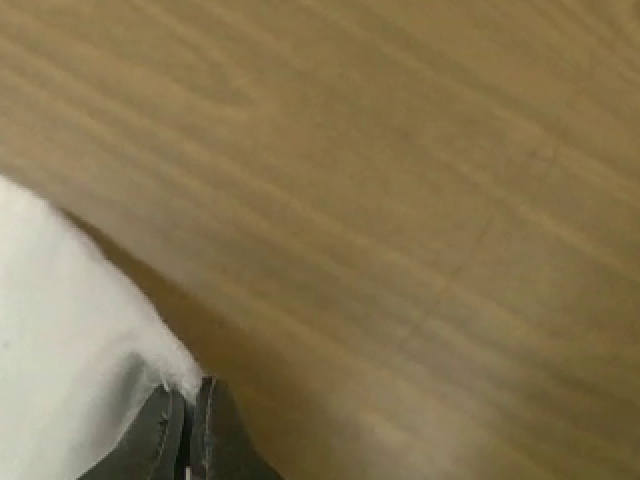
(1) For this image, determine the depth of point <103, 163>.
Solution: Around 22.0 cm.
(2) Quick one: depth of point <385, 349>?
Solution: Around 21.4 cm.
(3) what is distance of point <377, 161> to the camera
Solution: Around 22.2 cm.
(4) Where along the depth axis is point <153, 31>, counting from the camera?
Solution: Around 22.6 cm.
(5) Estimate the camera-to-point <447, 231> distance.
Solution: Around 21.9 cm.
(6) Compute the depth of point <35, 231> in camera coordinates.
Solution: Around 21.3 cm.
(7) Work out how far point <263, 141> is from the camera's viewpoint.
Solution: Around 22.2 cm.
